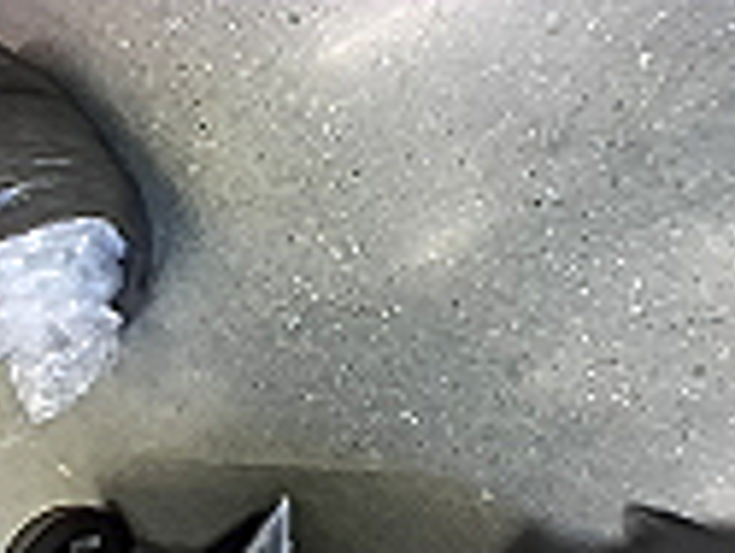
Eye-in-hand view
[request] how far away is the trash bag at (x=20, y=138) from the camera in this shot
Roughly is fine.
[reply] 0.40 meters
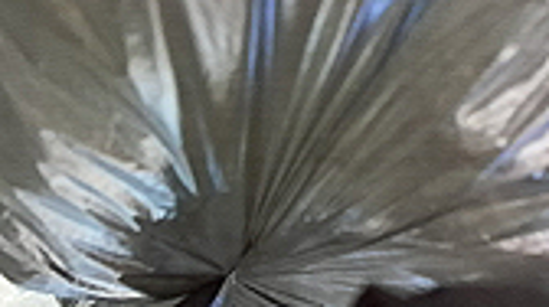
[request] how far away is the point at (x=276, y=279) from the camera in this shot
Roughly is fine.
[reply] 0.15 meters
